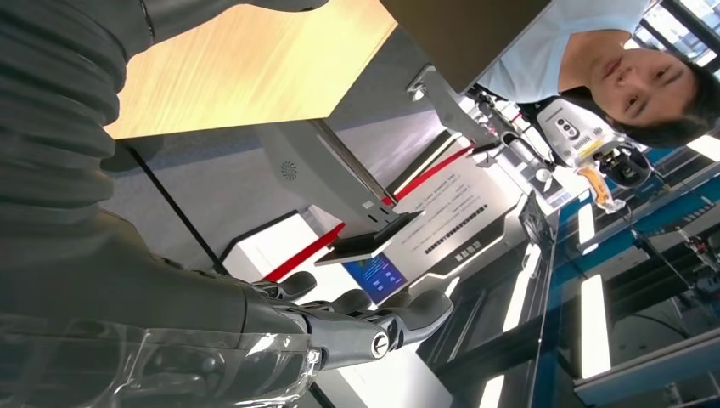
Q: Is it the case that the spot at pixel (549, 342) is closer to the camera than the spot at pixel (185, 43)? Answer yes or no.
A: No
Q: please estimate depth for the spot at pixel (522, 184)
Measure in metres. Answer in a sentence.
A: Relative to the camera, the spot at pixel (522, 184) sits at a depth of 5.36 m.
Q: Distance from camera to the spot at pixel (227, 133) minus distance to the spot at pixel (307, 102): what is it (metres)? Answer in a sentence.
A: Measured from the camera, the spot at pixel (227, 133) sits behind the spot at pixel (307, 102) by 1.25 m.
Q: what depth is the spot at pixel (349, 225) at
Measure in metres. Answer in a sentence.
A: The camera sees the spot at pixel (349, 225) at a depth of 1.57 m.
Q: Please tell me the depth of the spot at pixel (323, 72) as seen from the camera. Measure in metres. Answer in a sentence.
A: The camera is separated from the spot at pixel (323, 72) by 0.63 m.
